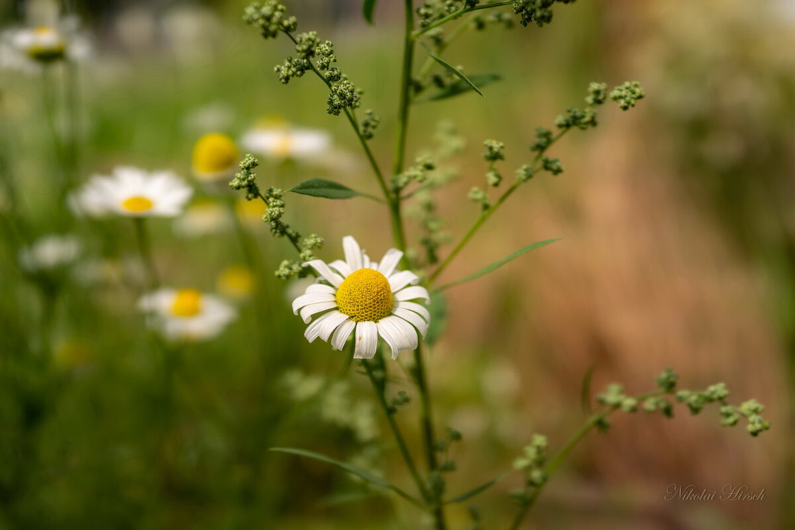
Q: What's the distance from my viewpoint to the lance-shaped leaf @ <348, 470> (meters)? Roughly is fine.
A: about 0.19 meters
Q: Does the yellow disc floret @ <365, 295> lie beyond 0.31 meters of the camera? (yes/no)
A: no
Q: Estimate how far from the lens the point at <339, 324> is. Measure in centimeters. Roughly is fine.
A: about 18 centimeters
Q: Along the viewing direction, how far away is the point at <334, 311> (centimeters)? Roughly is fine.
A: about 19 centimeters
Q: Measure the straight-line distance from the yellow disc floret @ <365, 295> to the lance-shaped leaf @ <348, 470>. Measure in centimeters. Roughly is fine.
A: about 4 centimeters
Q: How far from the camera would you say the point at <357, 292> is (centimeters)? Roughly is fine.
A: about 19 centimeters
